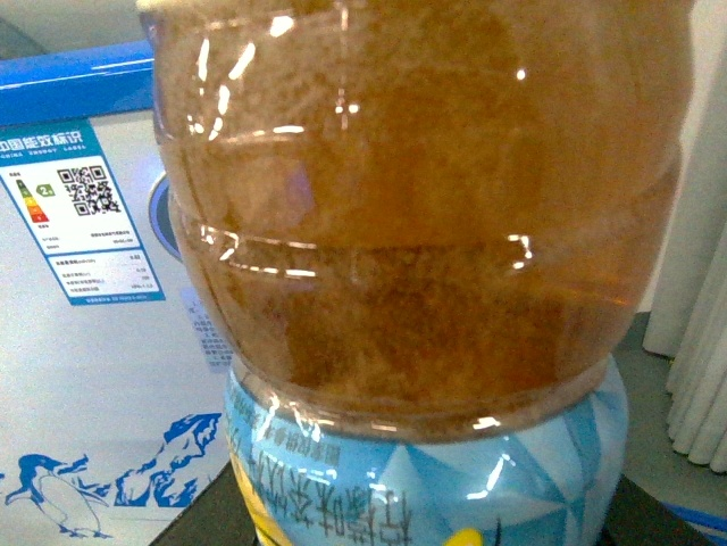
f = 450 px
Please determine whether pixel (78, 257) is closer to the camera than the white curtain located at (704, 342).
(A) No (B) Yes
B
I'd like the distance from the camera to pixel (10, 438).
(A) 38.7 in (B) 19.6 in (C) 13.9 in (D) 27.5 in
C
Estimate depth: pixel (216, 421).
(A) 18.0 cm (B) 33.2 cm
B
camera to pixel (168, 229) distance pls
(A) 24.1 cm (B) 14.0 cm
A
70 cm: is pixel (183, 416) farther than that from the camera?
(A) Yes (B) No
B
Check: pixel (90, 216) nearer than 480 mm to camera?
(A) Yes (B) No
A
